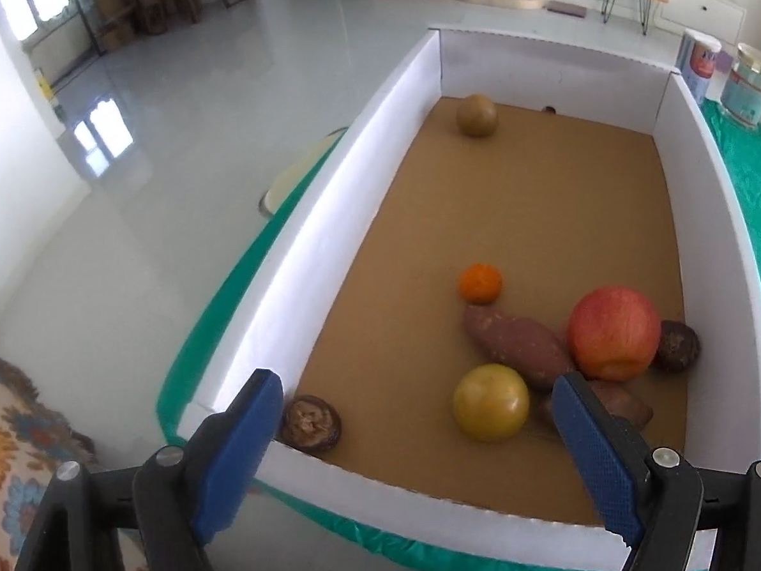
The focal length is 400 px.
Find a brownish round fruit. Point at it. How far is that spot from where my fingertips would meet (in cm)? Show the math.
Where the fingertips would meet: pixel (414, 371), depth ≈ 13.1 cm
Brownish round fruit: pixel (475, 115), depth ≈ 39.0 cm
Forward = object depth - fingertip depth = 39.0 - 13.1 = 25.9 cm
Right of the fingertips ≈ 6.5 cm
Down from the fingertips ≈ -19.6 cm
Straight-line distance = √(forward² + right² + down²) = √(25.9² + 6.5² + (-19.6)²) = 33.1 cm
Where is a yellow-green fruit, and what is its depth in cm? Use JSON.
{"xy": [490, 402], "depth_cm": 21.0}
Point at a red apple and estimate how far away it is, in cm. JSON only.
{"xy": [615, 332], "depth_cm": 21.3}
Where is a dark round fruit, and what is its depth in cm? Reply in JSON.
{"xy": [678, 346], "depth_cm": 23.1}
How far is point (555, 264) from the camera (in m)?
0.31
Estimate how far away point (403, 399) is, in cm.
25.2
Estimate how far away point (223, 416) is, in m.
0.08
